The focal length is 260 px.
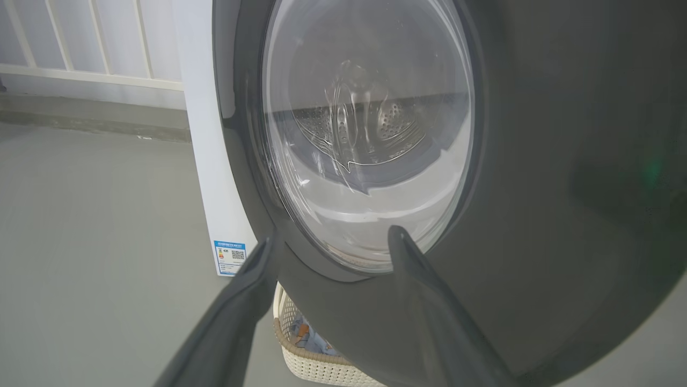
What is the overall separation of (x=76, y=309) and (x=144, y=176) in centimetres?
56.0

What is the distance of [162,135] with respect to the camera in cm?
124.2

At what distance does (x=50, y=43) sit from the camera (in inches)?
39.83

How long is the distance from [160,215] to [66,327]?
36.1 cm

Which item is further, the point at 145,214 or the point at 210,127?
the point at 145,214

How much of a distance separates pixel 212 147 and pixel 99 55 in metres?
1.095

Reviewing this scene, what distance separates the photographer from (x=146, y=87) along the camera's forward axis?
123.1cm

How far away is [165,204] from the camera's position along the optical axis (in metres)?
0.852

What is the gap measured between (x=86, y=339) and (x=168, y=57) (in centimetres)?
104.6

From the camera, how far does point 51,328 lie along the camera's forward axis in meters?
0.490

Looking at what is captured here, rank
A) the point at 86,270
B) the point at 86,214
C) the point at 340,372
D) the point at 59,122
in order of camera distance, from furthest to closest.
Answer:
the point at 59,122
the point at 86,214
the point at 86,270
the point at 340,372

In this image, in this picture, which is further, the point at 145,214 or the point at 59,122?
the point at 59,122

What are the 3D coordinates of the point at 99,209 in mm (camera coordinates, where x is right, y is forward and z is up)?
(-732, 789, -60)

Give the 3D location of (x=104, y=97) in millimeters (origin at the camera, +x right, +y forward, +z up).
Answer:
(-1143, 1250, 447)

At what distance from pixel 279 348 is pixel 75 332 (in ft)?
1.295

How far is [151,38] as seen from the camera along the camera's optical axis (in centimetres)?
103.8

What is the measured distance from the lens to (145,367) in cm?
46.6

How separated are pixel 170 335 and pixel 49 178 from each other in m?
0.828

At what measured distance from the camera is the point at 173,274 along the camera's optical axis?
634 millimetres

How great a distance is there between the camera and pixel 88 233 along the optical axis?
0.707m

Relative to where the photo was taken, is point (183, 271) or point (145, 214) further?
point (145, 214)

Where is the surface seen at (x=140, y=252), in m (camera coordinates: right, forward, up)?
(-0.518, 0.677, -0.164)

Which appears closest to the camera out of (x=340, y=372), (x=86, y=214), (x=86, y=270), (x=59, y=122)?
(x=340, y=372)
